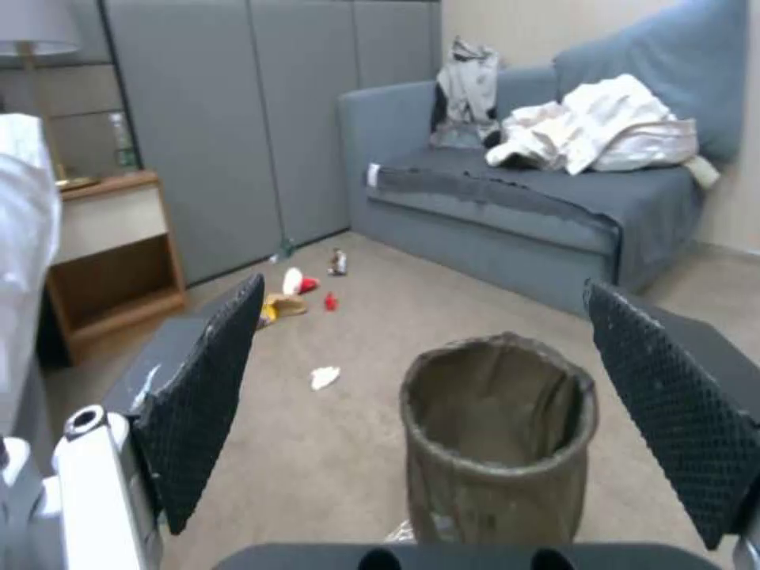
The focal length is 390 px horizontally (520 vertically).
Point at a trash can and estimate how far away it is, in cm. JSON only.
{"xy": [499, 450], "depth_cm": 64.2}
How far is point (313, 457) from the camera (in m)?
0.849
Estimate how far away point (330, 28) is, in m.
1.888
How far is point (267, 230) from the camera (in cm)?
191.4
